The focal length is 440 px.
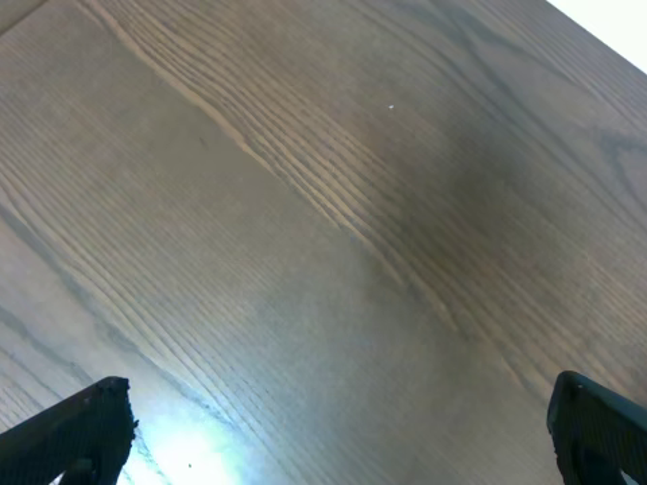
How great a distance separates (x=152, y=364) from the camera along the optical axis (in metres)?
0.362

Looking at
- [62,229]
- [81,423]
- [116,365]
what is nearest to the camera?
[81,423]

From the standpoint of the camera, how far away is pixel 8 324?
36.4cm

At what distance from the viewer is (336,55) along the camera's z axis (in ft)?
1.451

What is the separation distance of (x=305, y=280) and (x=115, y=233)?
0.172 m

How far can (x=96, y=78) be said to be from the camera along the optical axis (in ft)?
1.378

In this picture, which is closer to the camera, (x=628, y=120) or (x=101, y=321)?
(x=101, y=321)

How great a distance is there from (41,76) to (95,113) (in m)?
0.067

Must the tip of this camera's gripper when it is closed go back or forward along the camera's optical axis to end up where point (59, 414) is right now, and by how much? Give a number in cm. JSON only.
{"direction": "back", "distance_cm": 1.9}

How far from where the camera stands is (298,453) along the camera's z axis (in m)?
0.352

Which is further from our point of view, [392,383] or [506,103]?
[506,103]

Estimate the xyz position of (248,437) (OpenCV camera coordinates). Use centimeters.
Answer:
(-6.0, 15.7, 35.3)

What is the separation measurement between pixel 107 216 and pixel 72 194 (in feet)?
0.125

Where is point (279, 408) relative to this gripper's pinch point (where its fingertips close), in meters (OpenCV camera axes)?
(-0.037, 0.103, 0.264)

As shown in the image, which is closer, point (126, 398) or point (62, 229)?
point (126, 398)

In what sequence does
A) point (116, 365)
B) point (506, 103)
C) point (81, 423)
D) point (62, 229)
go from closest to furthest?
point (81, 423) < point (116, 365) < point (62, 229) < point (506, 103)

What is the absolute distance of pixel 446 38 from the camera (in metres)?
0.454

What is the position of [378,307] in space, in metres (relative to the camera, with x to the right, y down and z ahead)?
(0.048, 0.057, 0.382)

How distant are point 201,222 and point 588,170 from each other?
376mm

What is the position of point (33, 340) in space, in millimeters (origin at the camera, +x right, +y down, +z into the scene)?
(-239, 81, 362)

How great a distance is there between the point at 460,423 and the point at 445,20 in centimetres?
40.0

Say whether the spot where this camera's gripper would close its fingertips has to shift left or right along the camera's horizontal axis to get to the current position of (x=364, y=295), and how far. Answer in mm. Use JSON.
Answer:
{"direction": "right", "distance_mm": 35}

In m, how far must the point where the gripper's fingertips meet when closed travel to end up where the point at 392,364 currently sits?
0.291

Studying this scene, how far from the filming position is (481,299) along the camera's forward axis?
15.32 inches

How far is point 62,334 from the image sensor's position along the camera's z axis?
36.4 centimetres

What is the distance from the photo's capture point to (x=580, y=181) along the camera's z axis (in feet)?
1.385

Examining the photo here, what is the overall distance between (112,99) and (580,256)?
465 millimetres
